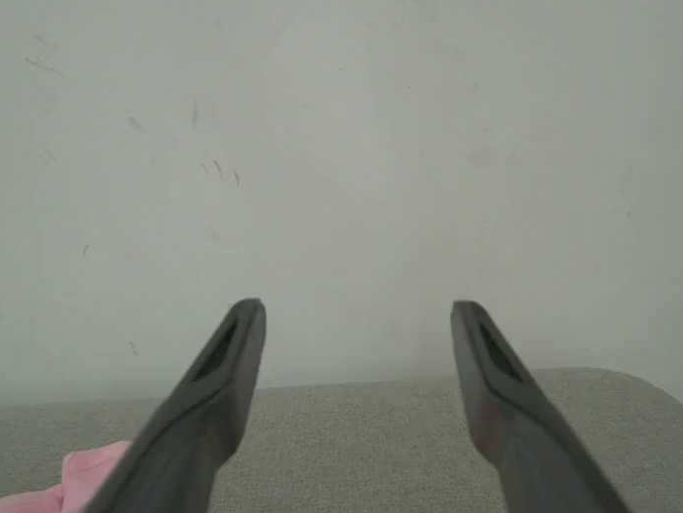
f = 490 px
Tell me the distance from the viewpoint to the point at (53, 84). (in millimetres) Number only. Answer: 479
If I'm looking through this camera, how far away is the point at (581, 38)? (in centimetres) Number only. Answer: 46
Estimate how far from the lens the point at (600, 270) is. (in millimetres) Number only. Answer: 537
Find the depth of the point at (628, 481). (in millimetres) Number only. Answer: 335
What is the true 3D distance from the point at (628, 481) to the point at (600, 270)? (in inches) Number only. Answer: 10
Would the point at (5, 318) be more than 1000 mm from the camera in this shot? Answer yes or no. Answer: No.
